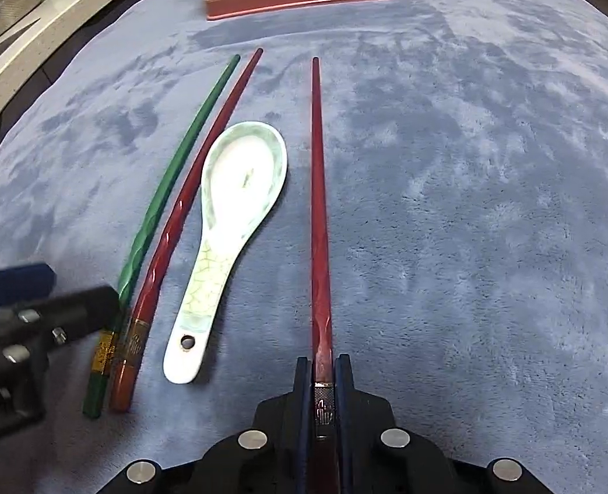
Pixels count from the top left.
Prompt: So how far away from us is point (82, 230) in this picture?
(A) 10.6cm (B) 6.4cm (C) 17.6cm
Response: (C)

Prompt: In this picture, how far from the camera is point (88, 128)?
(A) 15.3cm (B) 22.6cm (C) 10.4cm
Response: (B)

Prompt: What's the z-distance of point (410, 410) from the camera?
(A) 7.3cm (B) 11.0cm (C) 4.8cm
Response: (B)

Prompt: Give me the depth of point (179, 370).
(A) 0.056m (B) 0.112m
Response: (B)

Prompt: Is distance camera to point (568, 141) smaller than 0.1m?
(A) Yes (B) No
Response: (B)

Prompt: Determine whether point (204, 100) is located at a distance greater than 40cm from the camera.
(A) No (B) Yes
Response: (A)

